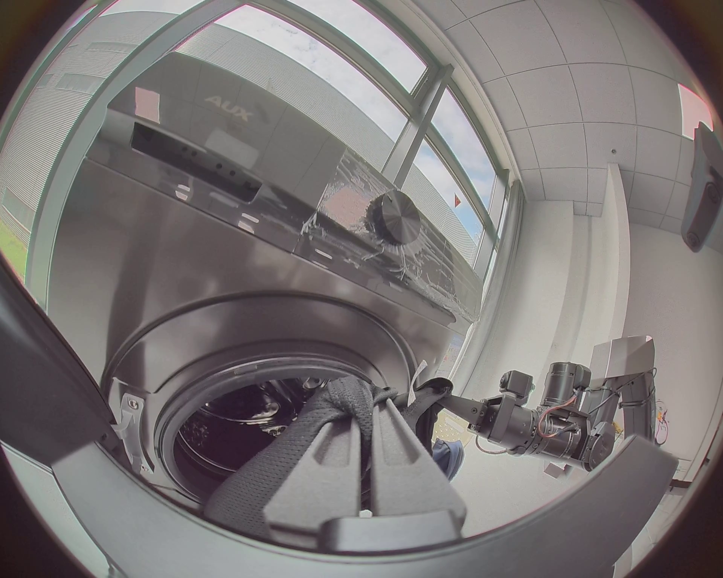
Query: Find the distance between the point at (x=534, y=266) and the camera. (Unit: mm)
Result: 1895mm
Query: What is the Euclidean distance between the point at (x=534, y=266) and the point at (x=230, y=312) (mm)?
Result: 2853mm
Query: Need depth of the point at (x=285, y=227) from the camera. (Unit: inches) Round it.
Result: 6in
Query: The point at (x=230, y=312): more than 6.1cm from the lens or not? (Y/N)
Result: Y
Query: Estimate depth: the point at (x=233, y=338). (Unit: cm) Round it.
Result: 15cm
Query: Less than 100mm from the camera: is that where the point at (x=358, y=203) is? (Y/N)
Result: N
